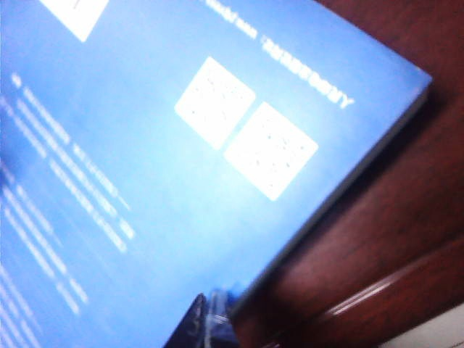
- the blue book at x=183, y=135 side relative to gripper (left/right): left
- Wrist-cam up/down from the gripper axis toward the blue book at x=183, y=135: up
- the blue book at x=183, y=135 along-axis distance ahead of gripper (cm): 4.8
